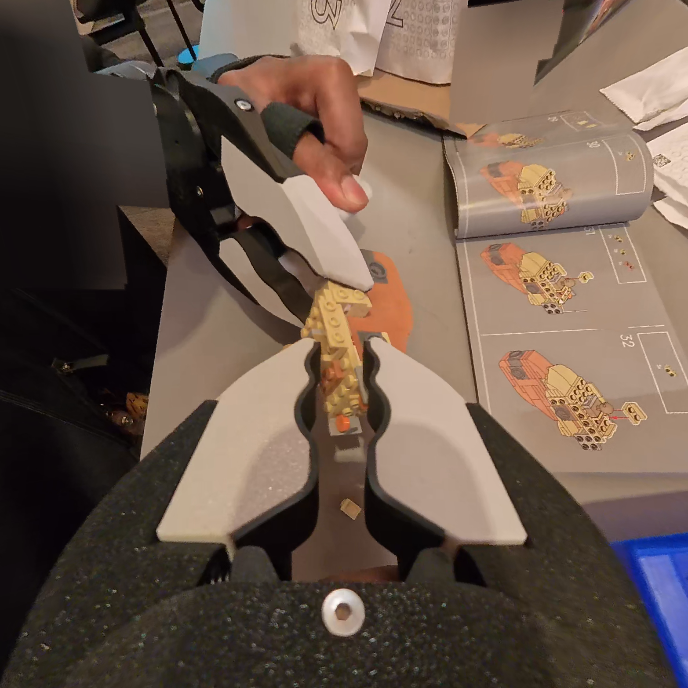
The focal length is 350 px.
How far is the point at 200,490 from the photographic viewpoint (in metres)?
0.069

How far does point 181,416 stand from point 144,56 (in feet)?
9.298

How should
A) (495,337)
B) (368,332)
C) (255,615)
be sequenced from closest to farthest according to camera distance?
1. (255,615)
2. (368,332)
3. (495,337)

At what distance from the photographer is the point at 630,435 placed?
20.4 cm

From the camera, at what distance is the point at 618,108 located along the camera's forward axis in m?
0.343

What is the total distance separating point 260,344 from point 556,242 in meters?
0.241

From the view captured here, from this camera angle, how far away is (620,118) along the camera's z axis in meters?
0.338

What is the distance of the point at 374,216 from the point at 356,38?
0.217 meters

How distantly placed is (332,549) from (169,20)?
3.576 meters

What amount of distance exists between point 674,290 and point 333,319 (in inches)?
9.95

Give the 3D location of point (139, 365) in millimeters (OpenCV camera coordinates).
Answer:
(-182, 21, 313)

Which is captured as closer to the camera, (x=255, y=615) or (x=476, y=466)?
(x=255, y=615)

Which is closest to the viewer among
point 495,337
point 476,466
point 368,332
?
point 476,466

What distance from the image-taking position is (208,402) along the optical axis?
0.305ft

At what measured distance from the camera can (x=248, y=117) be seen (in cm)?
15.4

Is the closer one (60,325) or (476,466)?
(476,466)

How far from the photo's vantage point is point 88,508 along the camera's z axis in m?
0.233

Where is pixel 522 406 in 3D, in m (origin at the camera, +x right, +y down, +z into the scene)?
(0.112, 0.041, 0.222)

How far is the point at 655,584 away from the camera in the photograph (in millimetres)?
133

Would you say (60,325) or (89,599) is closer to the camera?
(89,599)

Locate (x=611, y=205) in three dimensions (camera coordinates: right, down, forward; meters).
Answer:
(0.188, -0.095, 0.259)

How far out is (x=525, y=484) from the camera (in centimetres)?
7.2

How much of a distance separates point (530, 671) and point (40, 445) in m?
0.278
